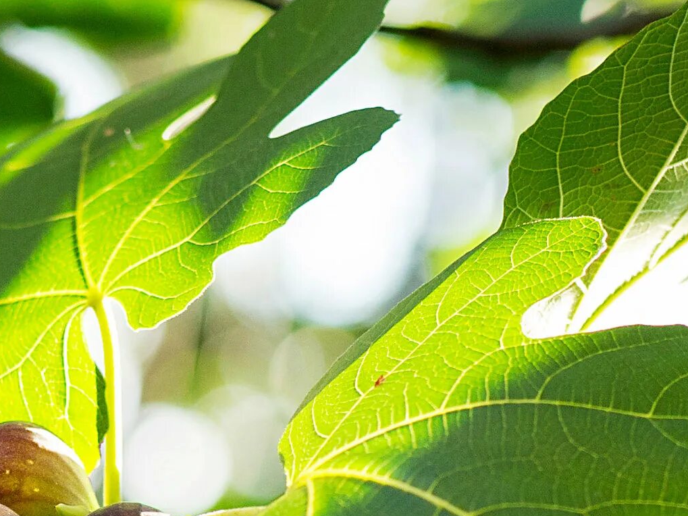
From the image, the width of the leaf stem @ (110, 405) is estimated at 0.3 cm.
Measured from the camera, the leaf stem @ (110, 405) is 52.3 cm away.
